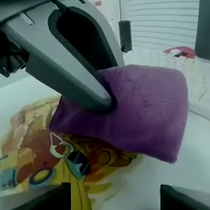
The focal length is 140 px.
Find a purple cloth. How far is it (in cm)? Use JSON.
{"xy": [141, 110], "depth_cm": 11.4}
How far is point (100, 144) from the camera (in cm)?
16.2
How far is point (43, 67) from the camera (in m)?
0.11
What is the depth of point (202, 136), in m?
0.15
